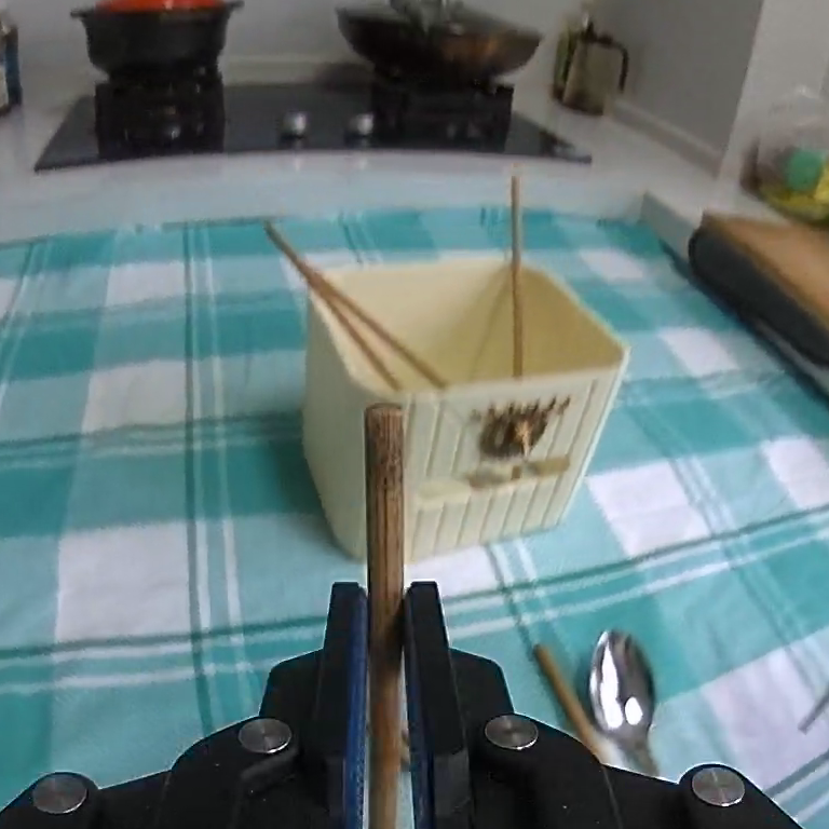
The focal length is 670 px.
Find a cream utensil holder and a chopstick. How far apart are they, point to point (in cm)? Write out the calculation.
Cream utensil holder: pixel (500, 451), depth ≈ 35.0 cm
Chopstick: pixel (343, 310), depth ≈ 37.8 cm
Difference in the image plane ≈ 11.6 cm
Depth difference = 37.8 − 35.0 = 2.8 cm
Straight-line distance = √(difference in the image plane² + depth difference²) = √(11.6² + 2.8²) = 11.9 cm
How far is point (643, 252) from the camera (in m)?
0.797
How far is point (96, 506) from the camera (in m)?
0.396
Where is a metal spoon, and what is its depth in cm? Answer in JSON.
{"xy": [620, 680], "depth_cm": 31.7}
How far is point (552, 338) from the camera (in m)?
0.415
